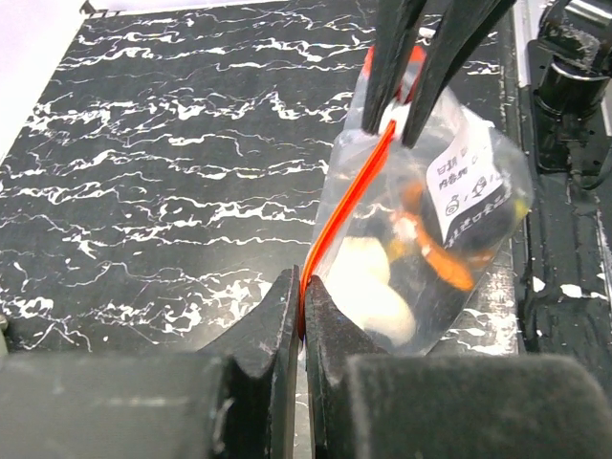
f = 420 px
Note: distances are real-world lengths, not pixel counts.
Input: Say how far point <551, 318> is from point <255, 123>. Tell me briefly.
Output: That's roughly 40.4 cm.
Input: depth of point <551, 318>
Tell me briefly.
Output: I'd estimate 36.7 cm.
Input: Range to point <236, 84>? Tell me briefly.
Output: Around 59.3 cm.
